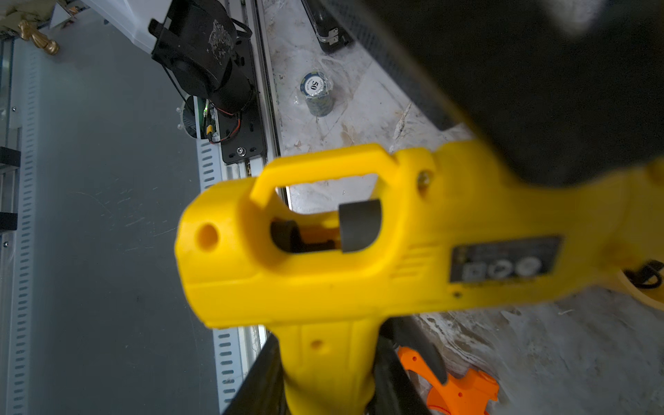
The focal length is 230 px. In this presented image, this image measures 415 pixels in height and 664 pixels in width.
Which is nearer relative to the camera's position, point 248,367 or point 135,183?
point 248,367

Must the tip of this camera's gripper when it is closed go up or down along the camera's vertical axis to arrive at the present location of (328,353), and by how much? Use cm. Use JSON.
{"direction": "up", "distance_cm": 1.6}

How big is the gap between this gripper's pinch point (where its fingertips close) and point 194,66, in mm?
293

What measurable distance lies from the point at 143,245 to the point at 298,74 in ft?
1.170

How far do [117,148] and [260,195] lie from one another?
51.4cm

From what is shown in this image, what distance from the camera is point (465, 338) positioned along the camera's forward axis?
28.1cm

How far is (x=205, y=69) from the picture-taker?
0.851 feet

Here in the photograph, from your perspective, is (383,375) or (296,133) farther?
(296,133)

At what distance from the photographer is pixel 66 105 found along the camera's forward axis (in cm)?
44.7

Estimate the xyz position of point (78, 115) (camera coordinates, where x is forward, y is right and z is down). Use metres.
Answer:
(0.438, -0.470, -0.160)

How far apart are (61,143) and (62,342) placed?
1.076 ft

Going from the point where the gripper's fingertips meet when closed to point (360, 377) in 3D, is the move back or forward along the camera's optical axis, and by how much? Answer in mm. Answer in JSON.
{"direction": "back", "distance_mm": 32}

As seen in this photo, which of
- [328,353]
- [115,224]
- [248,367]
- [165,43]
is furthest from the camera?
[115,224]

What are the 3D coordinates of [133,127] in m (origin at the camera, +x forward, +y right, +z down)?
(0.411, -0.343, -0.130)

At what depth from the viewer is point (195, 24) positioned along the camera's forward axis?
0.793 ft

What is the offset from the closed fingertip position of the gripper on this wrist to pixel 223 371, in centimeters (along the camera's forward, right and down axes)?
(22.7, -14.5, 16.3)

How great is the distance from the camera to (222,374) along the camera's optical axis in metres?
0.322

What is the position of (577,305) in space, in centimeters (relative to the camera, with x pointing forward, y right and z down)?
(26.6, 28.6, 10.7)

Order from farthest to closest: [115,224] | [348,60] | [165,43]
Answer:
[115,224] > [348,60] > [165,43]

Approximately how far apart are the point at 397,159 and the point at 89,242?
0.543 metres

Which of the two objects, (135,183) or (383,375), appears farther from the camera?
(135,183)

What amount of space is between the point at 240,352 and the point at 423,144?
1.211 ft

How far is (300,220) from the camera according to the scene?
60mm

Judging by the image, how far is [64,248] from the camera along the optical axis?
1.307 ft

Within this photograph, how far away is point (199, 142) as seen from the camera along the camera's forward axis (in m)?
0.382

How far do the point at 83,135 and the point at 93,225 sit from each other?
16.4cm

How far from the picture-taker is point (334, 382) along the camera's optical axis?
6.5cm
